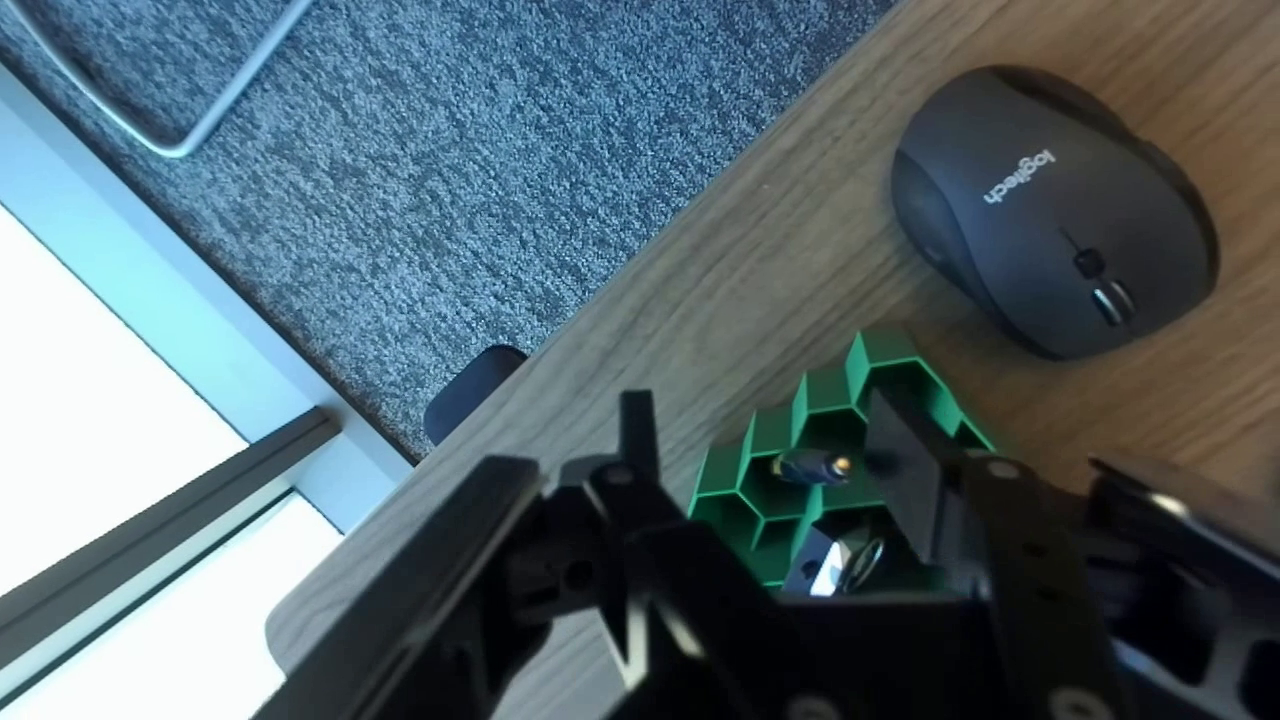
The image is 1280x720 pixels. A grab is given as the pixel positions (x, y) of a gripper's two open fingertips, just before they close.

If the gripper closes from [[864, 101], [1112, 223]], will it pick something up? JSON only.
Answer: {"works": false, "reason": "finger_hits_object"}

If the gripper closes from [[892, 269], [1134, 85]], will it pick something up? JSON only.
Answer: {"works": true}

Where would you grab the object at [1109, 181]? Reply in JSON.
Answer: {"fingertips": [[935, 297], [1148, 115]]}

